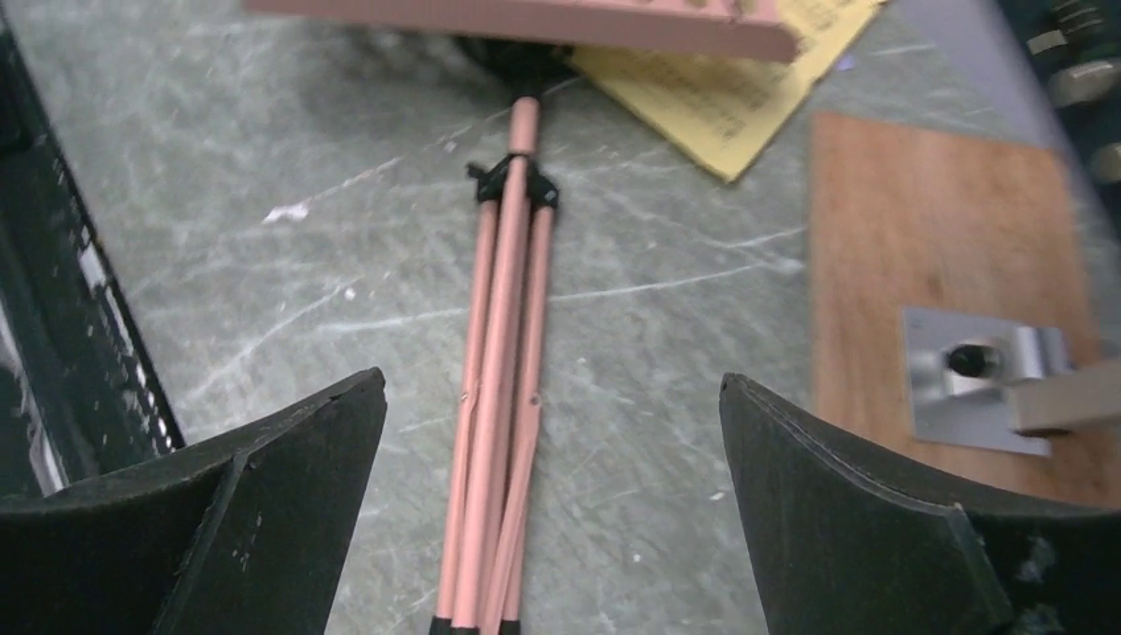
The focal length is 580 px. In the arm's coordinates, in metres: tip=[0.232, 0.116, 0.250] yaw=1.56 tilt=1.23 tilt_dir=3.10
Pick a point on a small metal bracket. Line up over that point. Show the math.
Small metal bracket: at (974, 353)
Going straight down, the gripper lands at: (534, 471)
Gap right in the picture ≈ 0.285 m
Gap up in the picture ≈ 0.072 m
Picture right, in the arm's axes = (cos(yaw), sin(yaw)) = (cos(1.56), sin(1.56)) = (0.011, 1.000)
Picture up, in the arm's axes = (-sin(yaw), cos(yaw)) = (-1.000, 0.011)
Move = gap right × picture right + gap up × picture up = 0.285 × (0.011, 1.000) + 0.072 × (-1.000, 0.011) = (-0.069, 0.286) m
Target = tip + move = (0.232, 0.116) + (-0.069, 0.286) = (0.163, 0.402) m
Distance to move = √((-0.069)² + 0.286²) = 0.294 m
Lined up before the move (within 0.02 m)? 0.294 ≥ 0.02, so no
